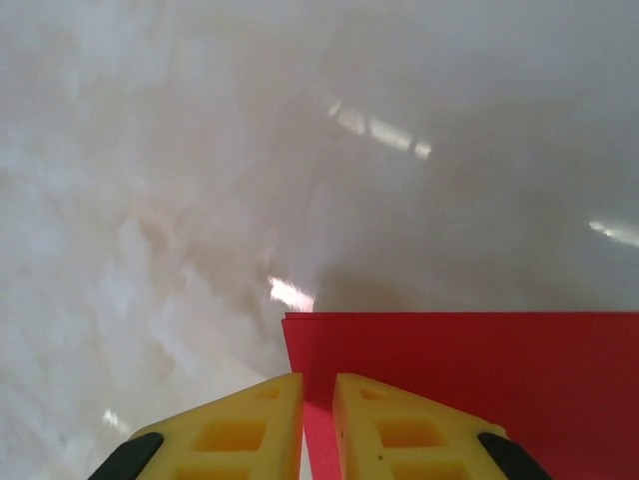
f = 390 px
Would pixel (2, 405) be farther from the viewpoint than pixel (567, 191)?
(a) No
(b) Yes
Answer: b
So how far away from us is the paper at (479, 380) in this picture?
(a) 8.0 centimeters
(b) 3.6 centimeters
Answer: a
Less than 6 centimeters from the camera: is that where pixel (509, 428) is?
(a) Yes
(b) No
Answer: b
